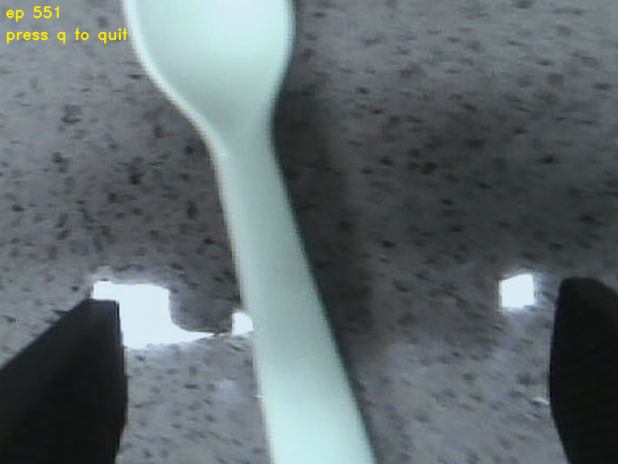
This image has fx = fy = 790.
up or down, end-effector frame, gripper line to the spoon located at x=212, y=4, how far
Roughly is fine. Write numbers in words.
four centimetres up
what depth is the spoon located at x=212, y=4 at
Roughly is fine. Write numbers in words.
seventeen centimetres
